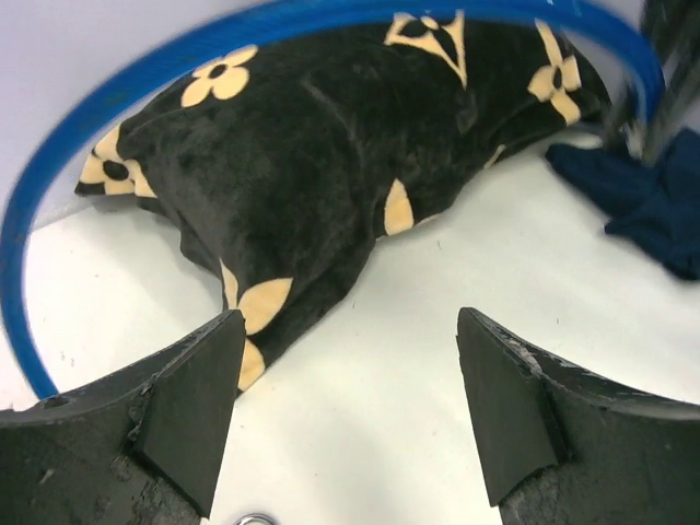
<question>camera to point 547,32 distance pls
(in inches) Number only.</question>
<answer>22.5</answer>
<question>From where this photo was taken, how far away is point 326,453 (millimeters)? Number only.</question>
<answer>364</answer>
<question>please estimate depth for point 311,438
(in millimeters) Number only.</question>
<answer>373</answer>
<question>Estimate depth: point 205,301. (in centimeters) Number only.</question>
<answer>48.4</answer>
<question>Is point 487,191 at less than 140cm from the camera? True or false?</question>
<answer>True.</answer>
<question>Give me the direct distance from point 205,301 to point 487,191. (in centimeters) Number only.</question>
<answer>39.6</answer>
